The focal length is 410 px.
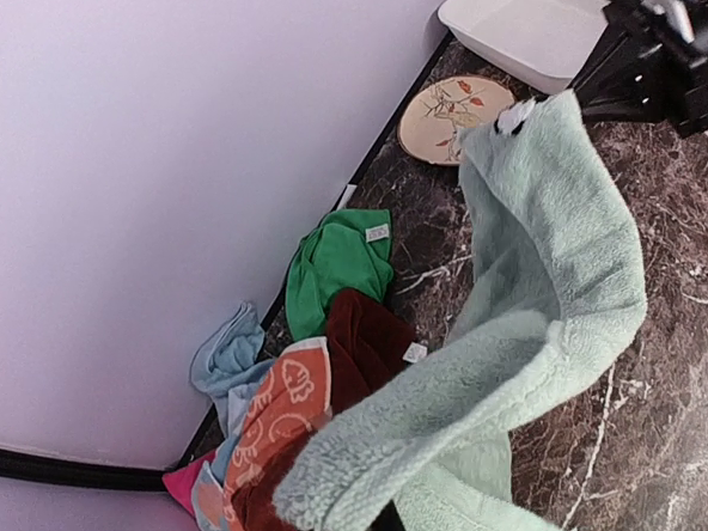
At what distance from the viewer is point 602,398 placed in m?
0.392

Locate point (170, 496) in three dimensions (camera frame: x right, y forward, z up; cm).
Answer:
(-32.6, 60.5, -41.7)

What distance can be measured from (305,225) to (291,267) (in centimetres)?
7.5

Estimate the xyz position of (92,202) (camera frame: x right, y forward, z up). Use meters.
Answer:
(-0.304, 0.407, 0.073)

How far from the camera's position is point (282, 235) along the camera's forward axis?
652 mm

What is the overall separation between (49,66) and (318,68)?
1.267 feet

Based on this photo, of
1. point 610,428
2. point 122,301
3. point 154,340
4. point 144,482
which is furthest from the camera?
point 144,482

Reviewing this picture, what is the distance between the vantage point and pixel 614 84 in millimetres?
218

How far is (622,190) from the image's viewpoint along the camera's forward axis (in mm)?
469

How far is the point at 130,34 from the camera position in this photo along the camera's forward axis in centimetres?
36.3

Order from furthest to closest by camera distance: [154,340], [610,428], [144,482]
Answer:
1. [144,482]
2. [154,340]
3. [610,428]

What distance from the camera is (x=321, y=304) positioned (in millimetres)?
574

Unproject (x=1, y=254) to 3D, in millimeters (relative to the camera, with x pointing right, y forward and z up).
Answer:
(-391, 338, 12)

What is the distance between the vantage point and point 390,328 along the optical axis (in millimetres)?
514

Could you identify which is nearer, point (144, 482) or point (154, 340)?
point (154, 340)

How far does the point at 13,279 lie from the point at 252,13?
0.448 metres

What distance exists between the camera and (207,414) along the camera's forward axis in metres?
0.660

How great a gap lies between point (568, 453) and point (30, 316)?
65.0 centimetres

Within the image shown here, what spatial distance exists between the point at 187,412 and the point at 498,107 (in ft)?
2.365

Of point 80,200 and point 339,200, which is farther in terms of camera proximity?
point 339,200

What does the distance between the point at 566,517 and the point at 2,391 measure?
0.697 meters

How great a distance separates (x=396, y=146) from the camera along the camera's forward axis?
68.3cm

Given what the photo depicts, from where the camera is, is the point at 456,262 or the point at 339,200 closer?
the point at 456,262
